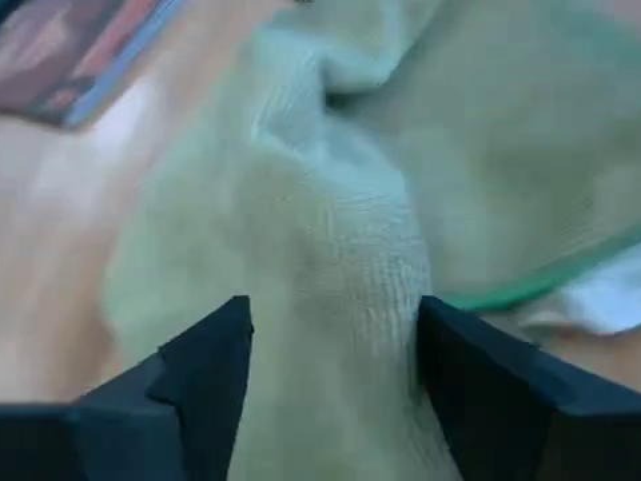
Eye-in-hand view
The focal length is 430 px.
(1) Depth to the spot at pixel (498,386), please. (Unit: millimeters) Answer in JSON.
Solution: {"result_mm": 71}
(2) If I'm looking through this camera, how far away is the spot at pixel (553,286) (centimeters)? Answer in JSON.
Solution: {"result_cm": 13.4}
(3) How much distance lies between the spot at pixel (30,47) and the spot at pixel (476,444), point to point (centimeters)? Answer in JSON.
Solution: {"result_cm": 49.8}
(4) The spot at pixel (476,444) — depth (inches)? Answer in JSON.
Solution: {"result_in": 3.1}
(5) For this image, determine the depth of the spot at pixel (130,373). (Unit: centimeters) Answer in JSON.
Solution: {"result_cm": 6.5}
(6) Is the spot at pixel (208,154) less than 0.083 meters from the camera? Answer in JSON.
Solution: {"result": false}
